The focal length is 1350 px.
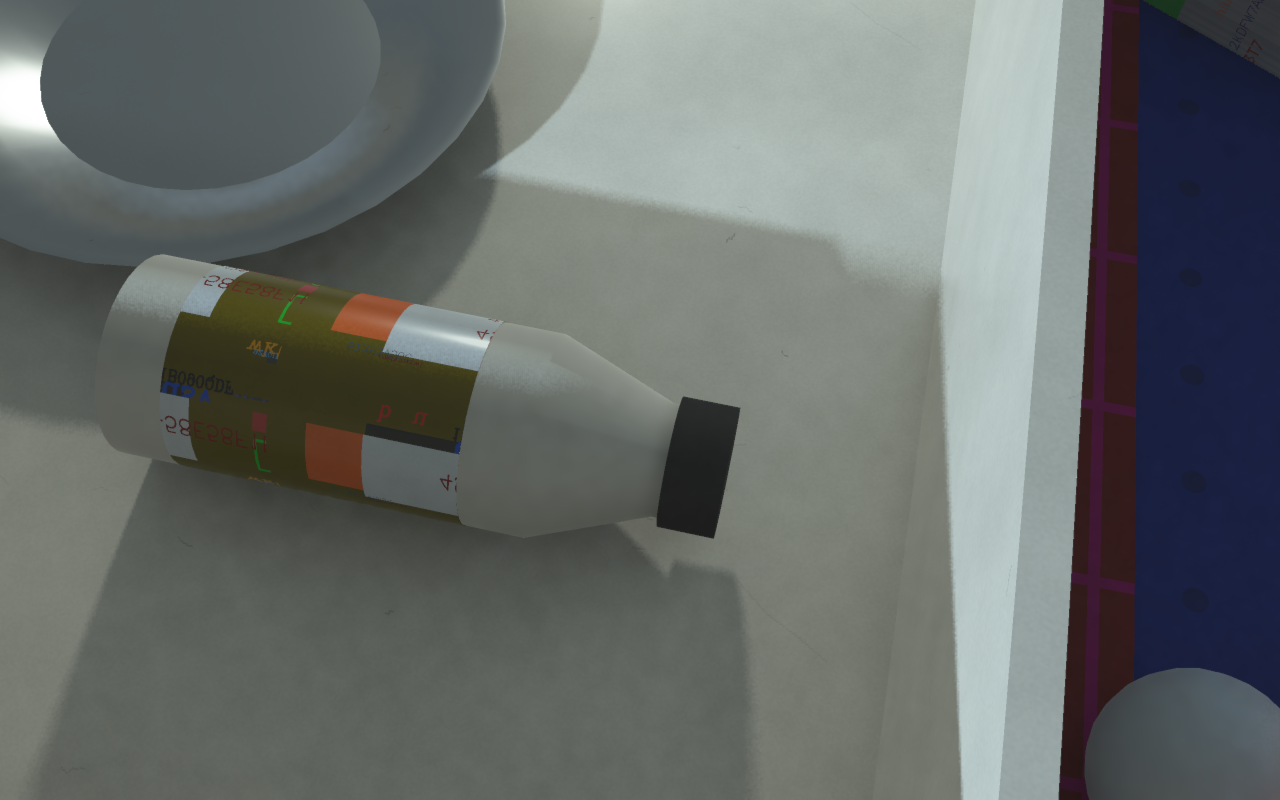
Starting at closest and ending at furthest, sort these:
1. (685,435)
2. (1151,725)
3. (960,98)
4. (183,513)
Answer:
(1151,725), (685,435), (183,513), (960,98)

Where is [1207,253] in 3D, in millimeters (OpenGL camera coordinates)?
(157, 40, -373)

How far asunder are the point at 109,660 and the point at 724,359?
16.3 cm

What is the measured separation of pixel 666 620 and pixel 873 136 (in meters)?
0.161

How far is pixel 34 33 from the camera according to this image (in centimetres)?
39.3

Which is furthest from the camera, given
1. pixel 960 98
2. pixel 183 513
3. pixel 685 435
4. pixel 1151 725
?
pixel 960 98

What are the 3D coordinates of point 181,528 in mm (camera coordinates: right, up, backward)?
(-108, -30, -318)

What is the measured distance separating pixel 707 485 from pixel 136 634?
134mm

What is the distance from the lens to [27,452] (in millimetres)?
328

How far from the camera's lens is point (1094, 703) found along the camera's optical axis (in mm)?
304

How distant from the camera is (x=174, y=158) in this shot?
1.221ft

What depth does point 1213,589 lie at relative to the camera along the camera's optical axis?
12.61 inches

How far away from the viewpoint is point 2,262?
0.357 meters

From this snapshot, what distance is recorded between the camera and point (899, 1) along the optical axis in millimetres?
417

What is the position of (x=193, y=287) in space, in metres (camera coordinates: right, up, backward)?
(-0.099, 0.025, -0.298)

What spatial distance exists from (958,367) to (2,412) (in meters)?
0.230

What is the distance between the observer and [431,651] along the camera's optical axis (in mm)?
304

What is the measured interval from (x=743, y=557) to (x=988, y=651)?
12.3 cm

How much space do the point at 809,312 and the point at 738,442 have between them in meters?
0.044

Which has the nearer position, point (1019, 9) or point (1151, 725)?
point (1151, 725)

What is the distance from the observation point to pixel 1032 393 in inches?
8.08

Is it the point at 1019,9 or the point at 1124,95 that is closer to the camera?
the point at 1019,9
